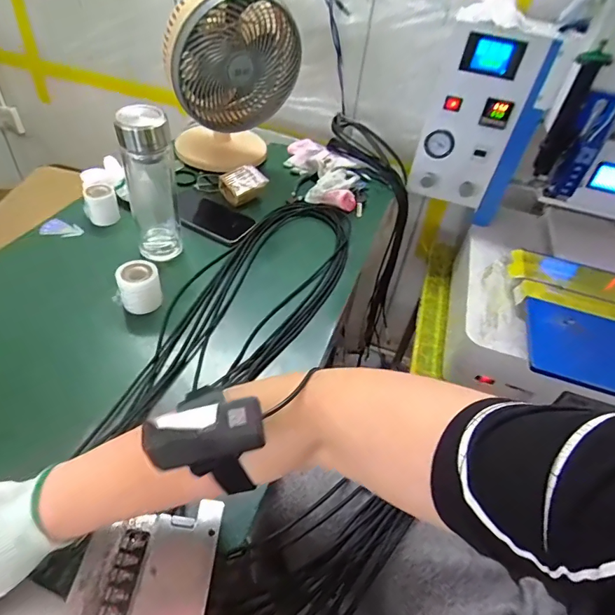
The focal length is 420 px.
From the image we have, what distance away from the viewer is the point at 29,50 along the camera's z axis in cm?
129.2

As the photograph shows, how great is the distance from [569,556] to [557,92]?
0.718 metres

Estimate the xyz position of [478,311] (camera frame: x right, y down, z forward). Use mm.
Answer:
(289, 7, 710)

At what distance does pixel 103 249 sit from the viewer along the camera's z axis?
26.72 inches

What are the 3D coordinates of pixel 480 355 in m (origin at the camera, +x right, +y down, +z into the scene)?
(0.283, 0.079, 0.689)

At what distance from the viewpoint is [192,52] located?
64.7 cm

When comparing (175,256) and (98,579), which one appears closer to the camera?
(98,579)

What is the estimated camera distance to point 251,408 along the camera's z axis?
268mm

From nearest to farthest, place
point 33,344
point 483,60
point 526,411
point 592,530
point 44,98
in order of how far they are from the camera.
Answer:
point 592,530, point 526,411, point 33,344, point 483,60, point 44,98

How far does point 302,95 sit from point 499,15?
49.3 centimetres

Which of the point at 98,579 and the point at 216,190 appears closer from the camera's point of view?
the point at 98,579

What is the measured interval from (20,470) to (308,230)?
54.6 cm

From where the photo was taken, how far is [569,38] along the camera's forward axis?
2.270ft

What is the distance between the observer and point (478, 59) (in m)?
0.709

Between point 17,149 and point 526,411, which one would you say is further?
point 17,149

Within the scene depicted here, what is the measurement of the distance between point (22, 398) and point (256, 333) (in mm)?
357

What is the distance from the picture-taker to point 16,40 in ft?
4.178

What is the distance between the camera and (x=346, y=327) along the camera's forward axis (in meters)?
1.139

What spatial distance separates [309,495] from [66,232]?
54.7 cm

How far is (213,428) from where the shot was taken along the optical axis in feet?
0.839

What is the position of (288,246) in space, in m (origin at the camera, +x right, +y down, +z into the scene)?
(-0.029, -0.097, 0.667)

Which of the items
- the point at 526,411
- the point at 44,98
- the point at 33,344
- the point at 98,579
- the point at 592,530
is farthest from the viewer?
the point at 44,98

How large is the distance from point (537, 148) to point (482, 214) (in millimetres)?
201
